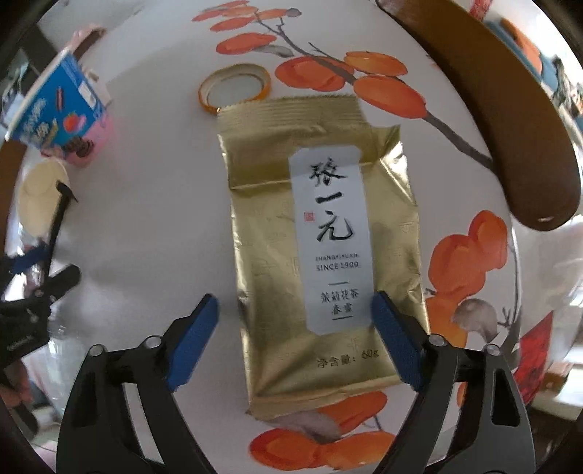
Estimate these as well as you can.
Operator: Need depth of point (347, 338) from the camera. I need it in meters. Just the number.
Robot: 0.107
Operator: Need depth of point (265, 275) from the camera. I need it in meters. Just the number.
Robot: 0.116
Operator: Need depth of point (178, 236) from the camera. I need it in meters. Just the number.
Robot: 0.129
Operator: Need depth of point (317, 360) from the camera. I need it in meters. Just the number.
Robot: 0.105
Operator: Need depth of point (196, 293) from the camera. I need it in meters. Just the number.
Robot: 0.122
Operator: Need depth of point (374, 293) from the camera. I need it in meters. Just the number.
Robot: 0.112
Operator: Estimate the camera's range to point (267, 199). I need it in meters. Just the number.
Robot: 0.126
